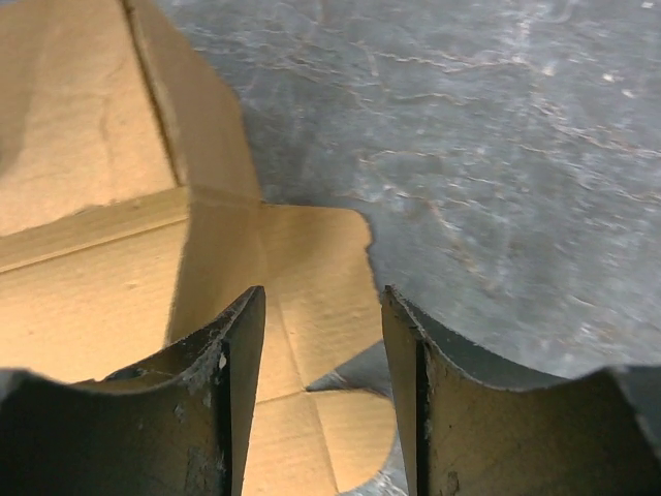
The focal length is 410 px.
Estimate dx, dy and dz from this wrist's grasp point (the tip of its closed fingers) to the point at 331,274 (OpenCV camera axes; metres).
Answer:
(0.003, -0.007, 0.033)

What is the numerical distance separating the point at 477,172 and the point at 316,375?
11.7 centimetres

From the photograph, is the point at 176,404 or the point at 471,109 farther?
the point at 471,109

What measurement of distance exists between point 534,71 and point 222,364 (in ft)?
0.569

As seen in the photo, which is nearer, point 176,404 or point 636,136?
point 176,404

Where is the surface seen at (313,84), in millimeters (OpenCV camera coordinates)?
(-7, -72, 177)

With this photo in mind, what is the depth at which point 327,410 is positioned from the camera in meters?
0.186

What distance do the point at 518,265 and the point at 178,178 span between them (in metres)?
0.148

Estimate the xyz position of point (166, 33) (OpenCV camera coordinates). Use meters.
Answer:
(-0.043, -0.058, 0.107)

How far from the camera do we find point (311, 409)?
7.32 inches

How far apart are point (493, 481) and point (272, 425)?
0.473ft

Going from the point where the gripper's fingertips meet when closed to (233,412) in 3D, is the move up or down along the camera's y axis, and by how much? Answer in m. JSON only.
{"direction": "down", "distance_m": 0.022}

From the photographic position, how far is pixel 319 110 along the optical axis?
17.8 cm

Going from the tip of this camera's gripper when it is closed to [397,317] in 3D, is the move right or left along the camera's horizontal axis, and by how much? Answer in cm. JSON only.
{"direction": "right", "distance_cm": 2.3}

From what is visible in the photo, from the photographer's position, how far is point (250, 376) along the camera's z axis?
0.390 ft

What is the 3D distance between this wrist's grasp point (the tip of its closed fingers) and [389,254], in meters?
0.046

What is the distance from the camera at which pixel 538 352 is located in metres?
0.181

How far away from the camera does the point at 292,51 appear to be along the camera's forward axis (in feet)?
0.579

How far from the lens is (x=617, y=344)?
0.179m

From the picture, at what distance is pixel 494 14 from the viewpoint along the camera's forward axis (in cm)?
17.2

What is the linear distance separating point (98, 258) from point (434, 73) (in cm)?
17.3

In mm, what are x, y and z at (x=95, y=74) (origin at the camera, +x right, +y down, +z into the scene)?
(-56, -42, 96)

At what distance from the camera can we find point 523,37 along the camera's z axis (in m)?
0.172

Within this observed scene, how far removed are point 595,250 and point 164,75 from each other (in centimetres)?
18.2
